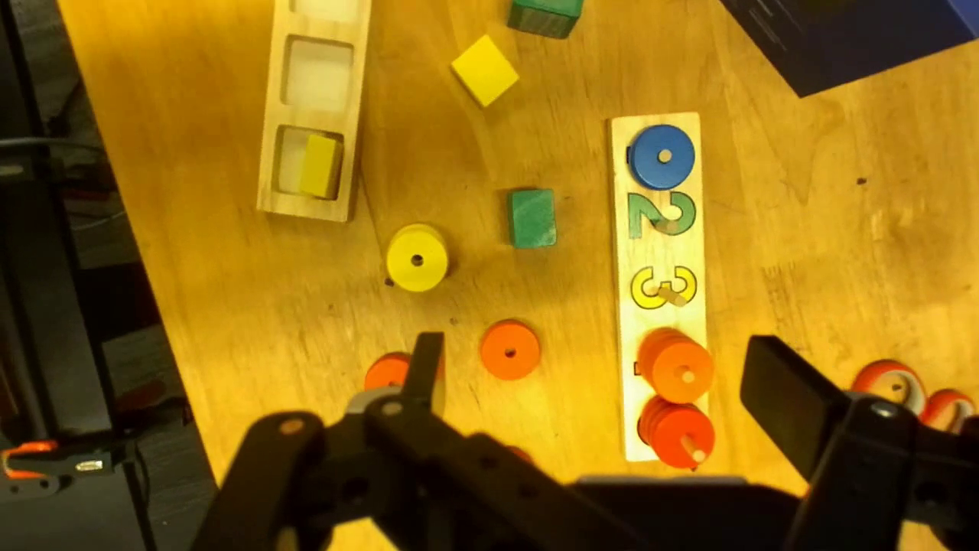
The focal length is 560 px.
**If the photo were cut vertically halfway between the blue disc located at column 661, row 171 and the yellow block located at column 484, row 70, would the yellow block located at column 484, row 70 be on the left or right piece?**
left

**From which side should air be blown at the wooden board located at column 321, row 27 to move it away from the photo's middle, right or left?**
right

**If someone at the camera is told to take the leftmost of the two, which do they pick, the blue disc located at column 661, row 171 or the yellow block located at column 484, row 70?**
the yellow block

